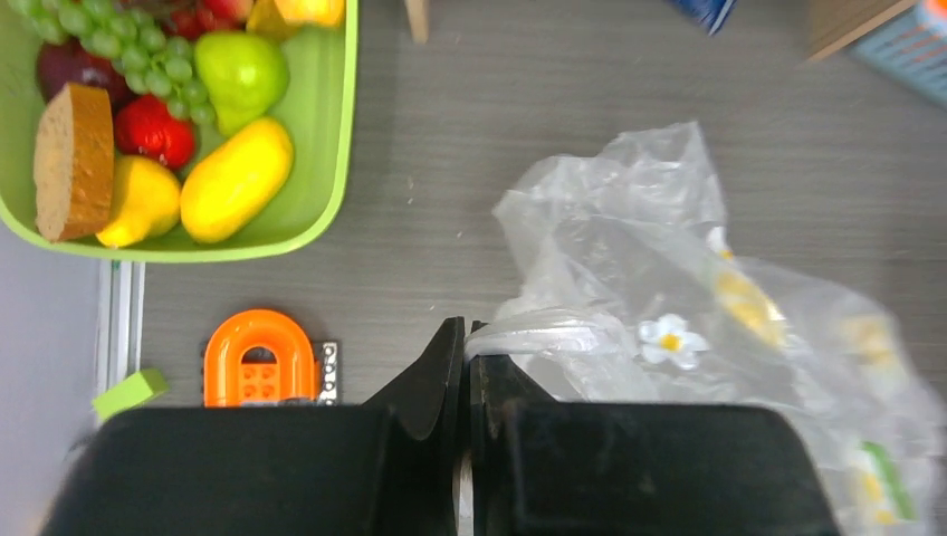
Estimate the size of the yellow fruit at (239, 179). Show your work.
Actual size ≈ 11.2 cm
Endpoints: (183, 225), (289, 139)
Size in pixels = √((289 − 183)² + (225 − 139)²) = 136 px
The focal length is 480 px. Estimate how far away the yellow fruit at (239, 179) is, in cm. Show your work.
Distance from the camera = focal length × actual size ÷ size in pixels = 480 × 11.2 ÷ 136 = 39.5 cm
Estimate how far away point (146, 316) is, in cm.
44.6
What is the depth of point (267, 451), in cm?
3.2
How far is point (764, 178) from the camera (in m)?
0.467
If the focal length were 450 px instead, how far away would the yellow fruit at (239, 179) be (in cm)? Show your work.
Distance from the camera = focal length × actual size ÷ size in pixels = 450 × 11.2 ÷ 136 = 37.1 cm
